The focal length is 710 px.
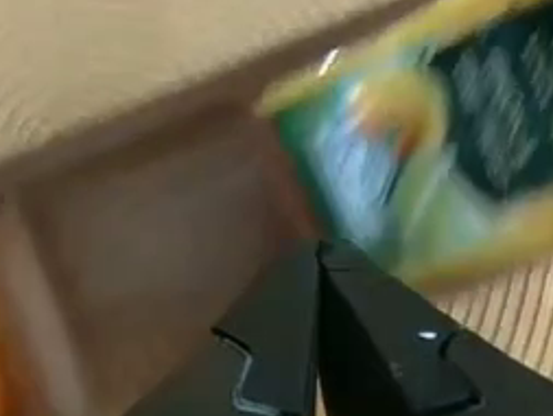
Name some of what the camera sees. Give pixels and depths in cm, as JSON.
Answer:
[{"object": "green-and-yellow tea sachet", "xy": [492, 125], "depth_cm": 18.8}]

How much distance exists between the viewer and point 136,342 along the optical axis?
0.22m

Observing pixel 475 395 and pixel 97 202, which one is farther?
pixel 97 202

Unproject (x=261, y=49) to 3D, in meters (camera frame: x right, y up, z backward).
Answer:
(-0.005, 0.054, -0.242)

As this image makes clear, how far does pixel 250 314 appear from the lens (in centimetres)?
8.0

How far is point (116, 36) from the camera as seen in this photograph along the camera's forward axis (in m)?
0.24

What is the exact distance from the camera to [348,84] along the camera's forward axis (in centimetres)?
19.5

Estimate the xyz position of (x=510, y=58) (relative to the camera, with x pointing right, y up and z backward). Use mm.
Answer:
(62, 40, -188)

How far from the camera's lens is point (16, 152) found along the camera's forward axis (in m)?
0.24

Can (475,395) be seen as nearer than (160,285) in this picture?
Yes

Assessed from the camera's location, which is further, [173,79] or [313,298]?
[173,79]

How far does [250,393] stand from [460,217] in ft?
0.45

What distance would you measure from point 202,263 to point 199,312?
15 millimetres

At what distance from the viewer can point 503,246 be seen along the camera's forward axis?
190mm

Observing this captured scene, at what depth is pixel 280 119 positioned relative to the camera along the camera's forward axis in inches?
7.82

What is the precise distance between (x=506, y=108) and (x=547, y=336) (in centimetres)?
8.1

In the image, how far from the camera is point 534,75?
0.613 feet

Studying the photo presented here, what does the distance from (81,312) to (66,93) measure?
7.5 centimetres
